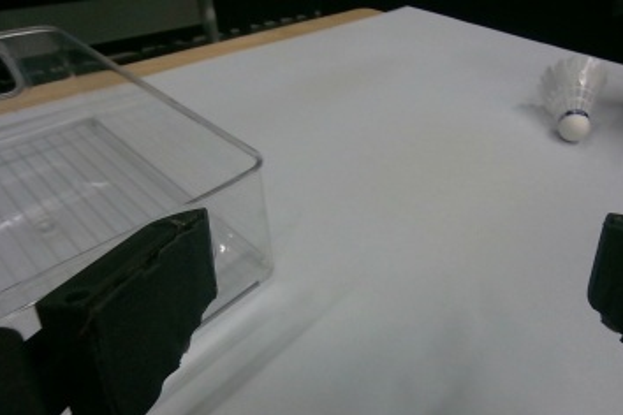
[INFO] width across the white plastic shuttlecock located at (574, 80): 5.3 cm
[INFO] camera-to-white plastic shuttlecock located at (574, 80) distance: 36.3 cm
